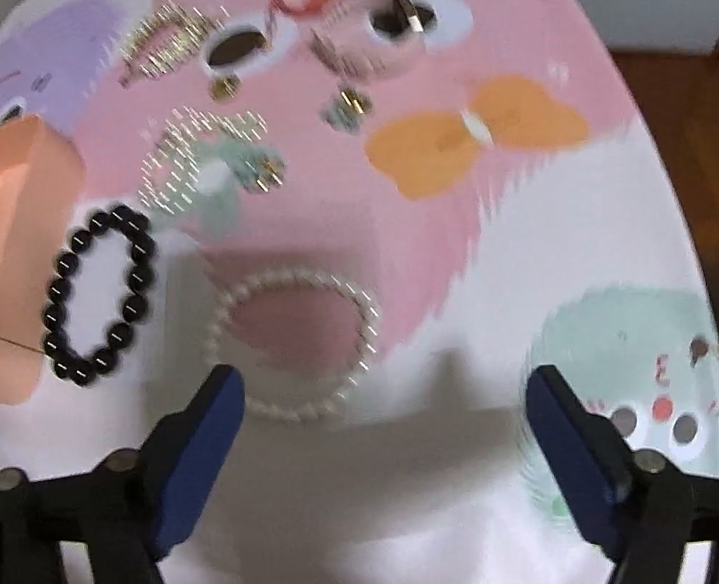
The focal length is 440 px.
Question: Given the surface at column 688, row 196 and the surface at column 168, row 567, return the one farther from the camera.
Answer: The surface at column 688, row 196

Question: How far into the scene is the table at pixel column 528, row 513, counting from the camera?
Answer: 149 millimetres

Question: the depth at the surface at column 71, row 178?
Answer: 230 millimetres

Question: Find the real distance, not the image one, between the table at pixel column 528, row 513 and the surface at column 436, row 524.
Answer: 36 millimetres

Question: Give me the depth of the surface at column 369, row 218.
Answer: 198 millimetres

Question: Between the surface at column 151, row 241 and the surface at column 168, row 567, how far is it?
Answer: 160 millimetres

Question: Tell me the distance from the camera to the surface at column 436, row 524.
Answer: 154 millimetres

